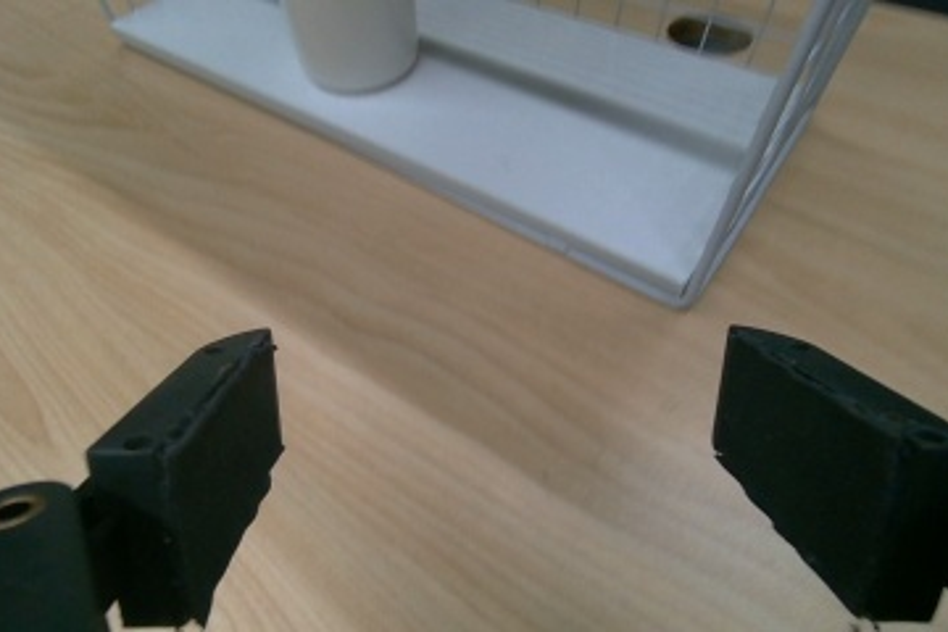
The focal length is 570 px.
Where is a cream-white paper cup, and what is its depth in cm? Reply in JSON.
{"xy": [351, 32], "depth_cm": 27.4}
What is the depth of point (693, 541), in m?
0.18
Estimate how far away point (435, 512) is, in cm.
19.1
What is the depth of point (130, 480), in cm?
6.3
